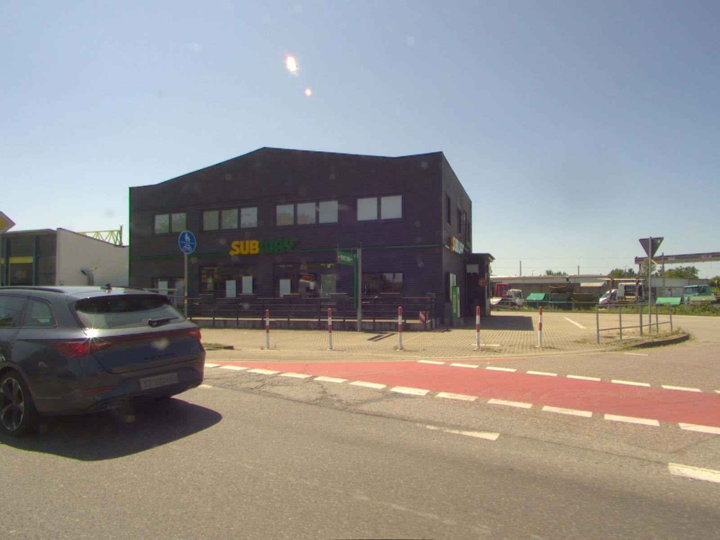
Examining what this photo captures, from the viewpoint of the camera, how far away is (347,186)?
2100cm

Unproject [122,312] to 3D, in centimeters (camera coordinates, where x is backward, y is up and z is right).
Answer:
(-473, -43, -247)

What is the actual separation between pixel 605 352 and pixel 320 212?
1425 cm

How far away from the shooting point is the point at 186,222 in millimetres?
24632

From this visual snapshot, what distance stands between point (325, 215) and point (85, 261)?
24.5 metres

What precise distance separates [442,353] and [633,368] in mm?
3890

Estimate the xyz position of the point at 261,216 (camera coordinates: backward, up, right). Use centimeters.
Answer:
(-2270, 258, -494)

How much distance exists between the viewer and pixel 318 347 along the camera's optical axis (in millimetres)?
12281

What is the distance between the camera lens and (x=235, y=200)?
23302mm

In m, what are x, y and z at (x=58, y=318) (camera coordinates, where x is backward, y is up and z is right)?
(-4.57, -0.47, -3.00)

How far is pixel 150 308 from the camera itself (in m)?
5.03

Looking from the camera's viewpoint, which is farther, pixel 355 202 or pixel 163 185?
pixel 163 185

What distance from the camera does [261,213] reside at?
22.7 meters

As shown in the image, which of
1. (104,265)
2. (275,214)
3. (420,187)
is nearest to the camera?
(420,187)

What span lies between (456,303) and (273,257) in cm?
940

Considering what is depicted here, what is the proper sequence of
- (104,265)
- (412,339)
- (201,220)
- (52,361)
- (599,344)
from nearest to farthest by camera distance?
(52,361) → (599,344) → (412,339) → (201,220) → (104,265)

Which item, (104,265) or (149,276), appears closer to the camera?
(149,276)

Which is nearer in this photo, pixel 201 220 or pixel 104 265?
pixel 201 220

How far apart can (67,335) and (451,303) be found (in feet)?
59.7

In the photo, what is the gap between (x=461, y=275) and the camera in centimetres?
2415

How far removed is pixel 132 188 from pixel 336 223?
1306cm

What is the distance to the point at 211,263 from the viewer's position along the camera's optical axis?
77.6 ft

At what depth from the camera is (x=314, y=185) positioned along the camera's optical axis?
850 inches
